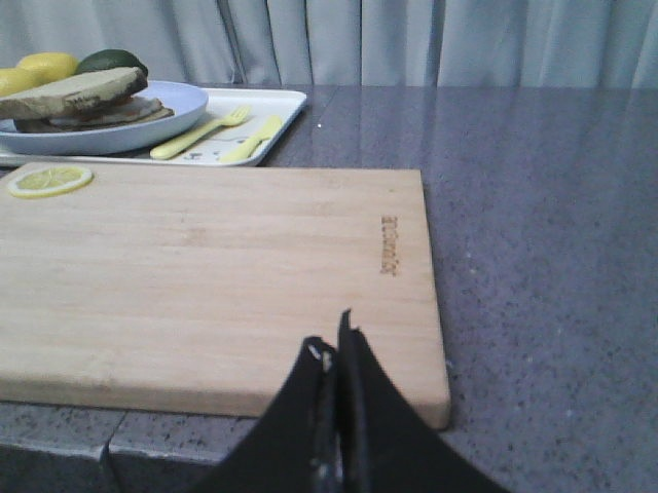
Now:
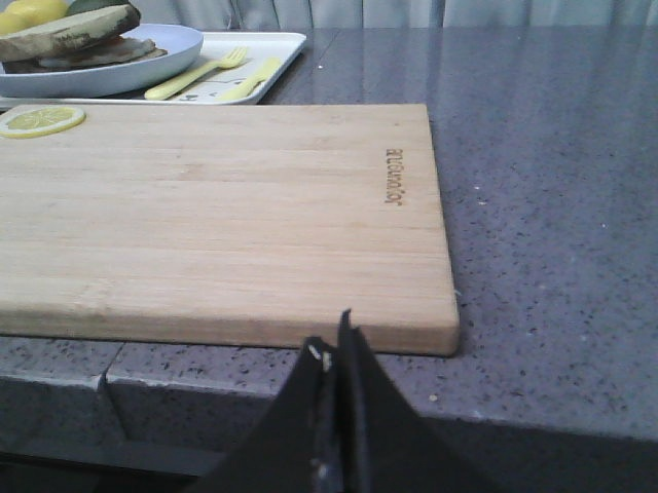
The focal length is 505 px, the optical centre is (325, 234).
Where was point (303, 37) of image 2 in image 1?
[304, 96]
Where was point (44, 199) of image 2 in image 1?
[53, 263]
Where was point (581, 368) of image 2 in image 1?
[567, 443]
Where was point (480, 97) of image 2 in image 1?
[472, 160]
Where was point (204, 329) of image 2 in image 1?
[204, 400]
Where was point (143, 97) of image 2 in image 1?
[149, 155]
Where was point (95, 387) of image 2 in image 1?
[97, 457]
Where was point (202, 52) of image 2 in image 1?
[207, 110]
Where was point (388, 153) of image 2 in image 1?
[383, 221]
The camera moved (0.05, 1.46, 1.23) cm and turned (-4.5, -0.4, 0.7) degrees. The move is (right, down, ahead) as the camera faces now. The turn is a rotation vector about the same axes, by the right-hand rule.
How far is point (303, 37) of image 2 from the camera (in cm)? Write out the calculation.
In image 1: (304, 96)
Lens distortion: small
Corrected for the turn = (304, 96) rotated by (4.5, 0.4, -0.7) degrees = (305, 53)
Parallax in y = 53 − 37 = 16 px
Pixels from centre = 53 − 234 = -181 px
Depth = (focal length × move down − pixels from centre × move ahead) ÷ parallax = (505 × 1.46 − (-181) × 1.23) ÷ 16 = (737.3 − (-222.63)) ÷ 16 = 959.93 ÷ 16 = 60.0 cm
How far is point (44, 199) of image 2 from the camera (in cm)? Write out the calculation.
In image 1: (53, 263)
Lens distortion: small
Corrected for the turn = (53, 263) rotated by (4.5, 0.4, -0.7) degrees = (58, 227)
Parallax in y = 227 − 199 = 28 px
Pixels from centre = 227 − 234 = -7 px
Depth = (focal length × move down − pixels from centre × move ahead) ÷ parallax = (505 × 1.46 − (-7) × 1.23) ÷ 28 = (737.3 − (-8.61)) ÷ 28 = 745.91 ÷ 28 = 26.6 cm
